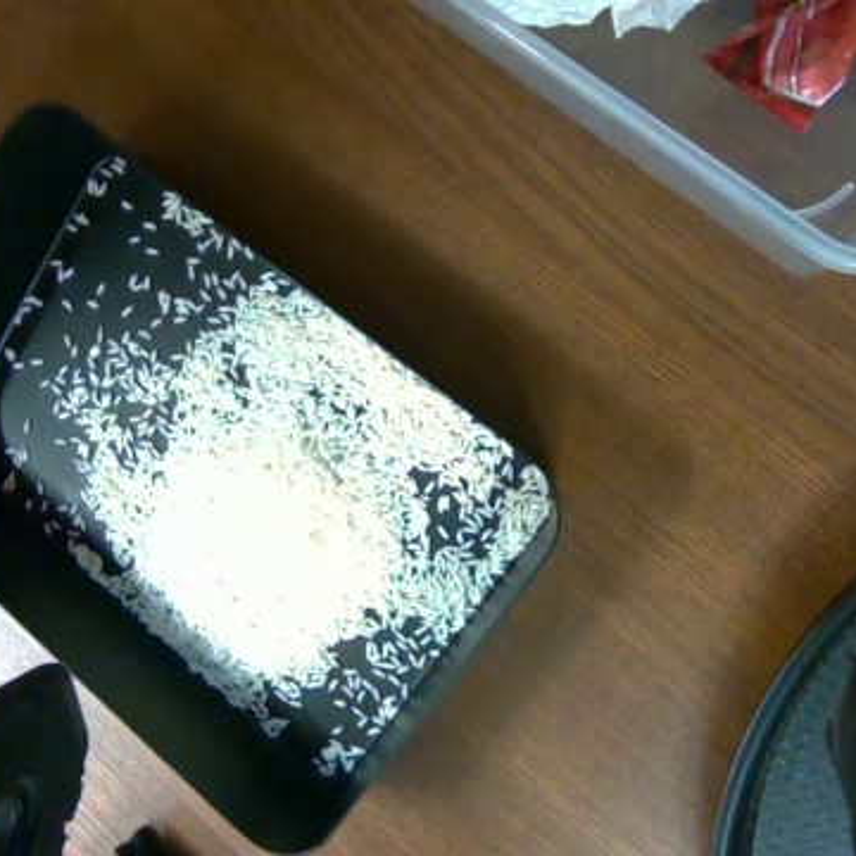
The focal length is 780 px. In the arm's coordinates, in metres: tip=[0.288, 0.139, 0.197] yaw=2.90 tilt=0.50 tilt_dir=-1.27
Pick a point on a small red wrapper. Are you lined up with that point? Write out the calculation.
Small red wrapper: pixel (785, 58)
Where the gripper would land: (608, 503)
Offset right in the picture ≈ 0.056 m
Offset up in the picture ≈ 0.146 m
Picture right, in the arm's axes = (cos(yaw), sin(yaw)) = (cos(2.90), sin(2.90)) = (-0.971, 0.239)
Picture up, in the arm's axes = (-sin(yaw), cos(yaw)) = (-0.239, -0.971)
Move = offset right × picture right + offset up × picture up = 0.056 × (-0.971, 0.239) + 0.146 × (-0.239, -0.971) = (-0.089, -0.128) m
Goal = tip + move = (0.288, 0.139) + (-0.089, -0.128) = (0.199, 0.011) m
Distance to move = √((-0.089)² + (-0.128)²) = 0.156 m
Lined up (within 0.02 m)? 0.156 ≥ 0.02, so no
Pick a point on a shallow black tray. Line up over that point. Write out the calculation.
Shallow black tray: pixel (253, 776)
Where the gripper would land: (608, 503)
Offset right in the picture ≈ -0.141 m
Offset up in the picture ≈ -0.117 m
Picture right, in the arm's axes = (cos(yaw), sin(yaw)) = (cos(2.90), sin(2.90)) = (-0.971, 0.239)
Picture up, in the arm's axes = (-sin(yaw), cos(yaw)) = (-0.239, -0.971)
Move = offset right × picture right + offset up × picture up = -0.141 × (-0.971, 0.239) + (-0.117) × (-0.239, -0.971) = (0.165, 0.080) m
Goal = tip + move = (0.288, 0.139) + (0.165, 0.080) = (0.453, 0.219) m
Distance to move = √(0.165² + 0.080²) = 0.183 m
Already lined up (within 0.02 m)? 0.183 ≥ 0.02, so no
